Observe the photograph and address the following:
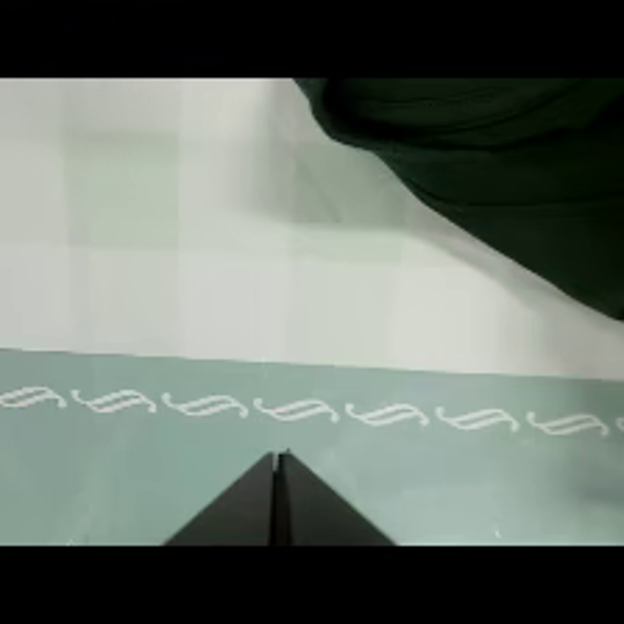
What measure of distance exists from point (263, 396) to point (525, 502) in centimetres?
12.2

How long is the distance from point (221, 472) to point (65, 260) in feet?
0.346

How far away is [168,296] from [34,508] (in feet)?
0.367

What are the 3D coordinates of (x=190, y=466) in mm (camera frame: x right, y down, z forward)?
(-33, 50, 266)

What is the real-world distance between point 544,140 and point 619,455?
13.6 centimetres

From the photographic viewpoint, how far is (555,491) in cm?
27.0

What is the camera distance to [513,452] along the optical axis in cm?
26.4

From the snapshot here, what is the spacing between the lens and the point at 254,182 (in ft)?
0.746

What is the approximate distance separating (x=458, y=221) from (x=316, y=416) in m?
0.092

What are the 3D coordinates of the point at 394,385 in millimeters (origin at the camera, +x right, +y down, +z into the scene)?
(49, 16, 253)

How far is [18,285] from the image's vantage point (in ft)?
0.784

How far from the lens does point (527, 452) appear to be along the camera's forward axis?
26.4 centimetres

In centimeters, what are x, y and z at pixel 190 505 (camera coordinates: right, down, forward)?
(-3.4, 6.8, 27.2)

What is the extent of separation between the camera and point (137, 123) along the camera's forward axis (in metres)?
0.221

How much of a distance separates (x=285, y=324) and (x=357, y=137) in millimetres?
73

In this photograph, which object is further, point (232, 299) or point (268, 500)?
point (232, 299)

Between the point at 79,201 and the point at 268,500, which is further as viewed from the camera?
the point at 79,201

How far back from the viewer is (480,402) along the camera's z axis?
0.840 feet

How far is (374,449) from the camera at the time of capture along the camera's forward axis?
0.862 ft

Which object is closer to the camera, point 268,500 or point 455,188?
point 268,500

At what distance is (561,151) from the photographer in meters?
0.215
